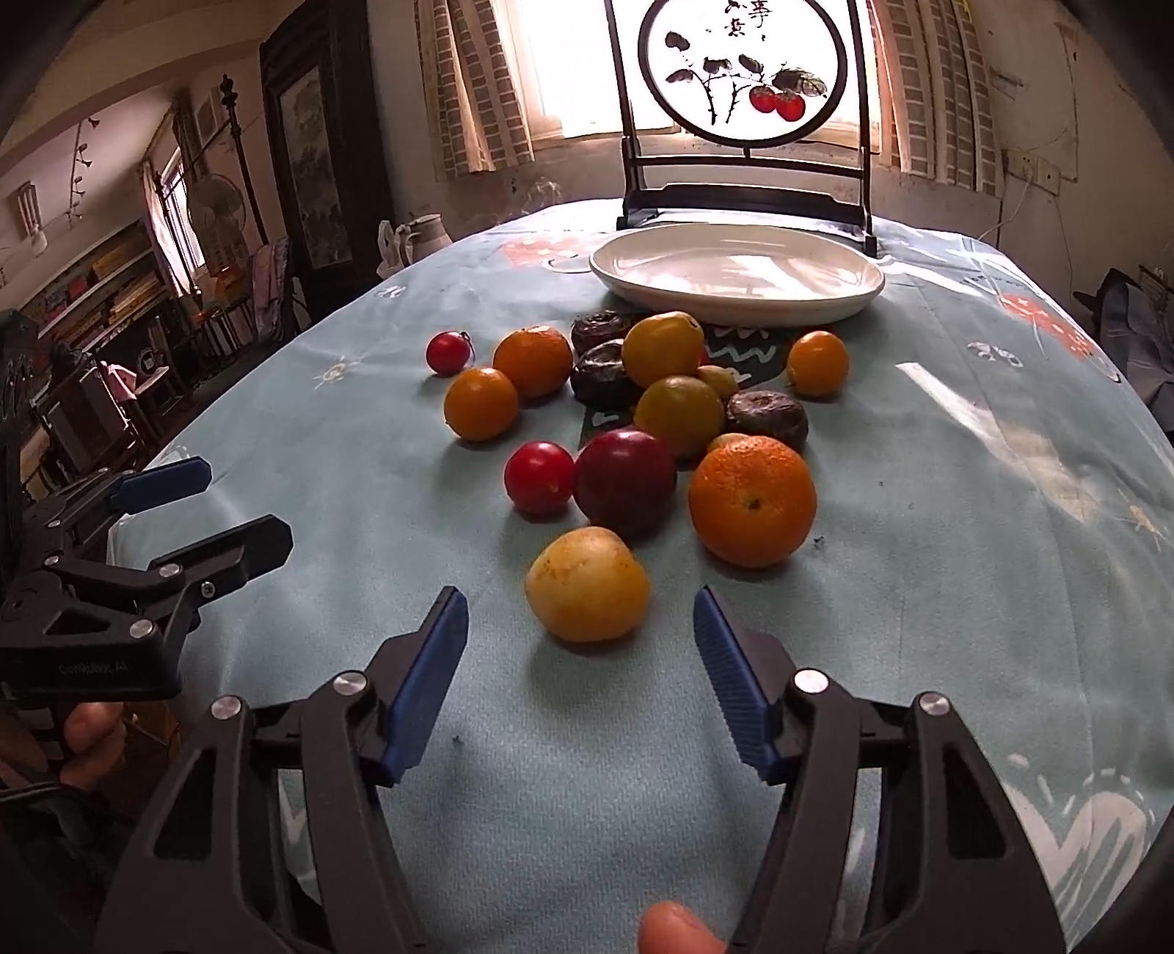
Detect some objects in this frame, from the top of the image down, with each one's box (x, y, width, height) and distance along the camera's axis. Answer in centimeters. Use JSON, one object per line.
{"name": "white ceramic pitcher", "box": [395, 214, 57, 52], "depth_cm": 102.2}
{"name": "white oval plate", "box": [590, 223, 295, 104], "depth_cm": 36.4}
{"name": "dark dried fruit", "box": [571, 310, 69, 45], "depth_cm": 28.5}
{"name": "red cherry tomato", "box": [426, 331, 47, 46], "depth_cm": 29.5}
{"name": "dark dried fruit", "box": [570, 339, 72, 72], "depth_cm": 23.3}
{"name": "dark dried fruit", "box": [726, 390, 83, 61], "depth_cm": 18.4}
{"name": "red cherry tomato", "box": [504, 442, 71, 75], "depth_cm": 17.8}

